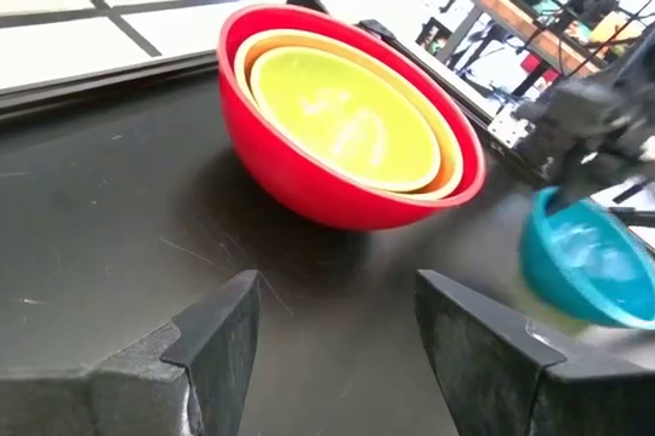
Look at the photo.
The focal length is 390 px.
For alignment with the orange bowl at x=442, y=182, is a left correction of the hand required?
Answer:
no
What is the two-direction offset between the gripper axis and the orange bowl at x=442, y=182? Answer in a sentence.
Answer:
To line the gripper up with the orange bowl at x=442, y=182 in its own frame, it should move 4.7 in to the right and 1.3 in down.
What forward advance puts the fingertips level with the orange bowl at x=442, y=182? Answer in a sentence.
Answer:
Projected onto the approach axis, the distance from the fingertips to the orange bowl at x=442, y=182 comes to 10.0 in.
